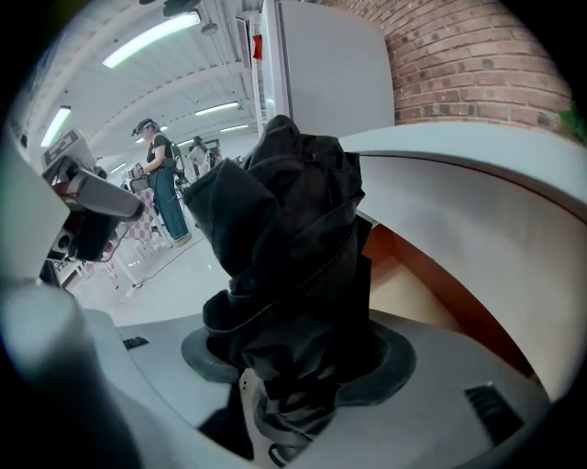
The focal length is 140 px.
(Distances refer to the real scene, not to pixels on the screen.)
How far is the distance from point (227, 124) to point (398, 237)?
639.2 centimetres

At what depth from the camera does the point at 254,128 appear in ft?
14.762

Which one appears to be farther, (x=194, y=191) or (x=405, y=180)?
(x=405, y=180)

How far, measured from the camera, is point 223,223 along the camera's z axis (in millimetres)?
74

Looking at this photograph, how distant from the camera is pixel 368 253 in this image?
0.237 metres

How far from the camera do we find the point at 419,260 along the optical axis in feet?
0.594

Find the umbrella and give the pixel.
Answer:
(283, 238)

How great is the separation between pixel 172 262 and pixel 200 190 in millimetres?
1752

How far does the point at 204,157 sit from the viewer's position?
218.7cm

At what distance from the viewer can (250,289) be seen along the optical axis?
3.12 inches

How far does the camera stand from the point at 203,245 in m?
1.420

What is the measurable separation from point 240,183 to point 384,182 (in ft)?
0.460

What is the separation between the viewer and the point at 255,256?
7.9cm

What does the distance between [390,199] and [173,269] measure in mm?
1707

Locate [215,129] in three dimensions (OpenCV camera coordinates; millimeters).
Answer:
(-3131, -4120, 4134)

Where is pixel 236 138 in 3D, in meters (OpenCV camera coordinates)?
(-2.346, -3.814, 4.537)

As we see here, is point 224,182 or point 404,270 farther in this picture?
point 404,270

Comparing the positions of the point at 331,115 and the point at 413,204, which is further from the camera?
the point at 331,115
